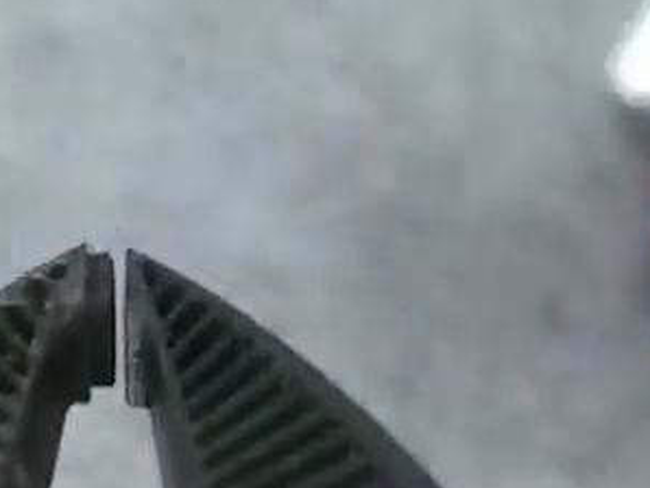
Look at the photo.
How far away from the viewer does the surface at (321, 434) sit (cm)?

About 10.2 cm.

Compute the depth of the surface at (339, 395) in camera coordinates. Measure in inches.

About 4.2 in.

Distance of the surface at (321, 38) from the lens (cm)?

About 19.3 cm.

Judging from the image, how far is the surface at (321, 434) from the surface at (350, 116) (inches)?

About 4.1 in.

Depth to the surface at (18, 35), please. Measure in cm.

About 18.0 cm.

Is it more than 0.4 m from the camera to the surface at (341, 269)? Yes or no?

No.

